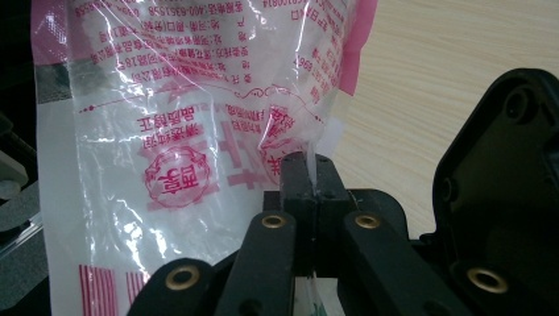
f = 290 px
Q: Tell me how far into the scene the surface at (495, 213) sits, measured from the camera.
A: 3.6in
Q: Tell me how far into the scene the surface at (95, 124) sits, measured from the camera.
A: 6.1in
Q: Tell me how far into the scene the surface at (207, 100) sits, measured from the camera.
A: 6.2in
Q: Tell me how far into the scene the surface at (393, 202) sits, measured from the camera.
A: 5.4in
